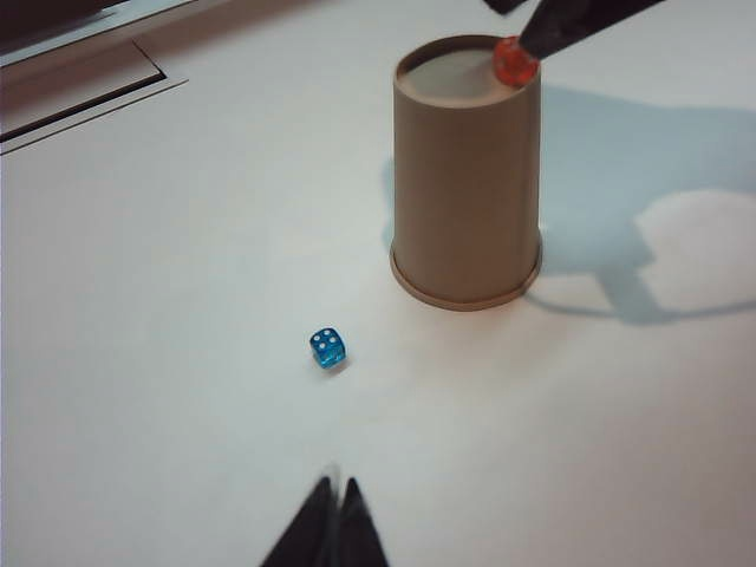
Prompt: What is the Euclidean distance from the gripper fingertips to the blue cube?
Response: 12.5 centimeters

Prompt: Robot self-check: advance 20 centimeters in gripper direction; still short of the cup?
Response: No

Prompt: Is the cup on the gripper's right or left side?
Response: Right

